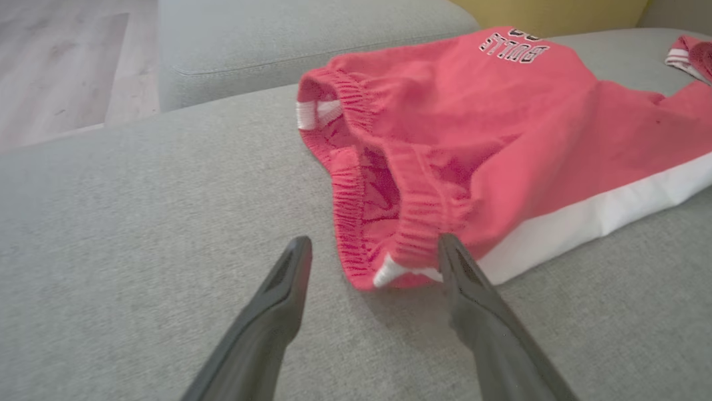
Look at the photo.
How far away does the spot at pixel column 182, row 27 sit from the point where this was shot?
a) 0.899 meters
b) 0.193 meters
c) 0.538 meters
d) 0.322 meters
-> c
How much deeper does the spot at pixel column 220, row 103 sit in the image than the spot at pixel column 465, row 371?
a) 0.192 meters
b) 0.378 meters
-> a
Work out which of the spot at pixel column 352, row 25 and the spot at pixel column 117, row 80 is closer to the camera.
a) the spot at pixel column 352, row 25
b) the spot at pixel column 117, row 80
-> a
How far away does the spot at pixel column 277, row 77 sit from the point where this was shot?
a) 0.227 meters
b) 1.021 meters
c) 0.481 meters
d) 2.166 meters
-> c
How far does the spot at pixel column 487, row 240 lie from the point of view of this shot?
a) 0.122 meters
b) 0.267 meters
-> a
Roughly how far is the spot at pixel column 220, row 103 from the spot at pixel column 117, row 80 in the actual scene?
a) 1.817 meters
b) 1.208 meters
c) 0.803 meters
d) 2.733 meters
-> b
